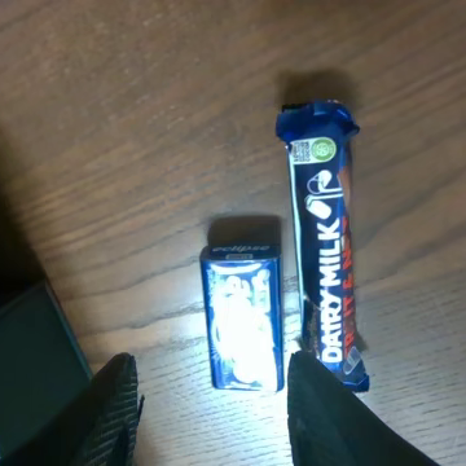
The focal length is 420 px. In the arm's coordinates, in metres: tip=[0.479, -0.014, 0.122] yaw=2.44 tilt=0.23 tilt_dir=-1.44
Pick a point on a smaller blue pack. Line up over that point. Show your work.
Smaller blue pack: at (241, 267)
Spot straight below the gripper: (251, 231)
Gap right in the image ≈ -0.002 m
Gap up in the image ≈ -0.013 m
Image right, in the arm's axes = (cos(yaw), sin(yaw)) = (cos(2.44), sin(2.44)) = (-0.764, 0.645)
Image up, in the arm's axes = (-sin(yaw), cos(yaw)) = (-0.645, -0.764)
Move = gap right * image right + gap up * image up = -0.002 * (-0.764, 0.645) + (-0.013) * (-0.645, -0.764) = (0.010, 0.009) m
Goal = tip + move = (0.479, -0.014) + (0.010, 0.009) = (0.489, -0.005) m
Distance to move = sqrt(0.010^2 + 0.009^2) = 0.013 m
Lined up before moving (within 0.02 m)? 0.013 < 0.02, so yes
